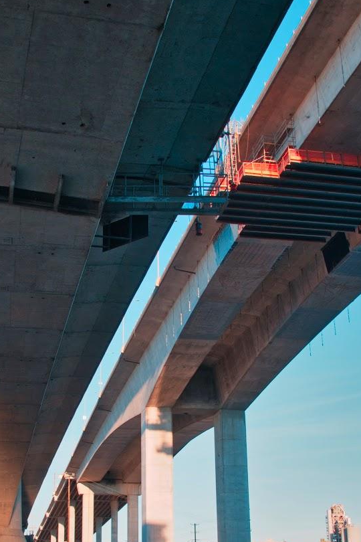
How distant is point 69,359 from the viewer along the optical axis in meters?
30.2

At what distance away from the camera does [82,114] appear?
12.3 m

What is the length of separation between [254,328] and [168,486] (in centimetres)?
1556

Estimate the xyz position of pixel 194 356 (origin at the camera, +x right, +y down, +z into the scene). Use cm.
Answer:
(96, 609, 5165)

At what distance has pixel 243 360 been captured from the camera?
181 ft

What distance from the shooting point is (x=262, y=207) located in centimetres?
3255

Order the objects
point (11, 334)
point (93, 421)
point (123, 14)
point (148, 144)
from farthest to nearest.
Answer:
point (93, 421), point (11, 334), point (148, 144), point (123, 14)

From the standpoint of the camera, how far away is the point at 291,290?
153 feet

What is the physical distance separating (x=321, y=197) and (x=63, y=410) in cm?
1644

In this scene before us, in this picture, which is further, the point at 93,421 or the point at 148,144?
the point at 93,421

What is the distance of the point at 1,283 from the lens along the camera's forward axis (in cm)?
1770

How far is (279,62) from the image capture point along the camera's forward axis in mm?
29441

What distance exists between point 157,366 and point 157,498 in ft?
37.7

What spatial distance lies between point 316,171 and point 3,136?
65.0 ft

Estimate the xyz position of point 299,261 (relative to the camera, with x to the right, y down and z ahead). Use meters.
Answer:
(7.21, -0.54, 44.48)

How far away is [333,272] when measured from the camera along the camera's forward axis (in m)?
40.9

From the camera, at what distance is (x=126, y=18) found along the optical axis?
34.1ft

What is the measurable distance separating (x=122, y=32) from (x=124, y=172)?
23.1 feet

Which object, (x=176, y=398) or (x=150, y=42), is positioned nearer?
(x=150, y=42)

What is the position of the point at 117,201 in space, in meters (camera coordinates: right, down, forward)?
(-1.45, -1.58, 16.89)

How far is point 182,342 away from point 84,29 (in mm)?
39797

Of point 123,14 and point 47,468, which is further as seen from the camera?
point 47,468

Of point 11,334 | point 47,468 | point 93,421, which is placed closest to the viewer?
point 11,334
